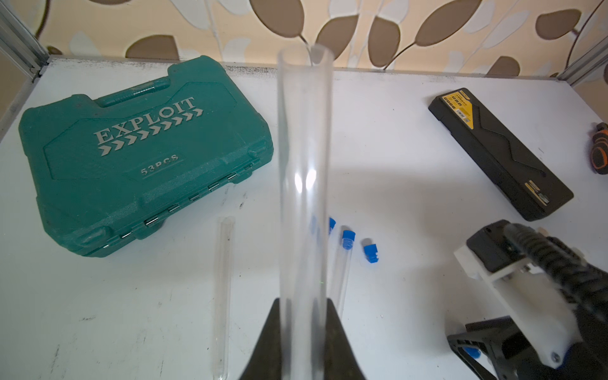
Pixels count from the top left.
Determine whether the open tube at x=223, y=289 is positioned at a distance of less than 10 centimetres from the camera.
no

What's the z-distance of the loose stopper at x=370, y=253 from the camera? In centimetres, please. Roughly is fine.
Approximately 27 centimetres.

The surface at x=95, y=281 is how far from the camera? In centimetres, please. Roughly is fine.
I'd estimate 23 centimetres.

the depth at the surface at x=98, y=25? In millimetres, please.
The depth is 355 millimetres.

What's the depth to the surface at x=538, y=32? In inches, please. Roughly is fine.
It's roughly 18 inches from the lens.

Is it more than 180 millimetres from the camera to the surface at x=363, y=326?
yes

